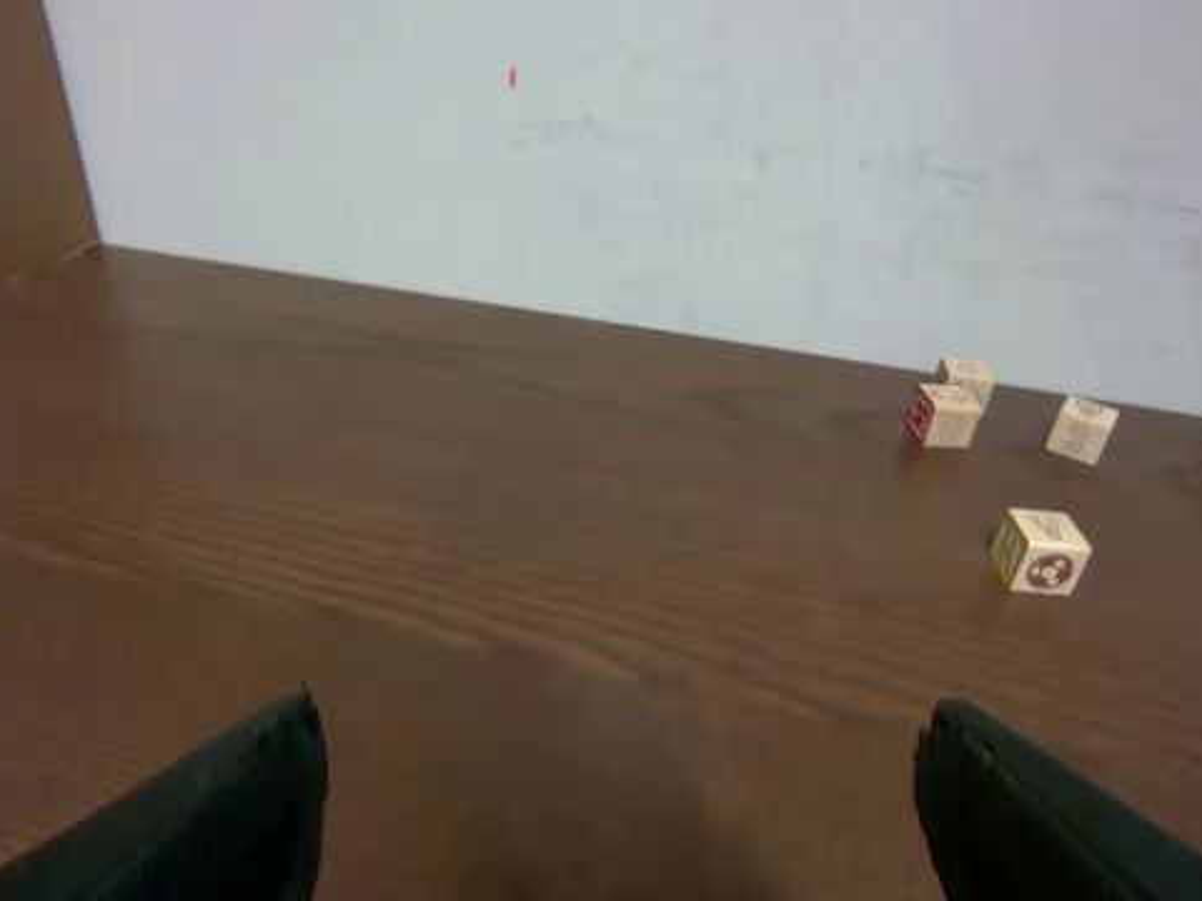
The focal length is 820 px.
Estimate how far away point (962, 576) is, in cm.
39.6
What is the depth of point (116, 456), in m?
0.42
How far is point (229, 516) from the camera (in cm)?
38.6
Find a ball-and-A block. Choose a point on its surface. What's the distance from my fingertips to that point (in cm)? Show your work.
Where the fingertips would meet: pixel (618, 740), depth ≈ 9.5 cm
Ball-and-A block: pixel (1037, 549), depth ≈ 37.4 cm
Ahead = object depth − fingertip depth = 37.4 − 9.5 = 27.9 cm
Right of the fingertips ≈ 19.1 cm
Down from the fingertips ≈ 1.1 cm
Total distance = √(ahead² + right² + down²) = √(27.9² + 19.1² + 1.1²) = 33.8 cm
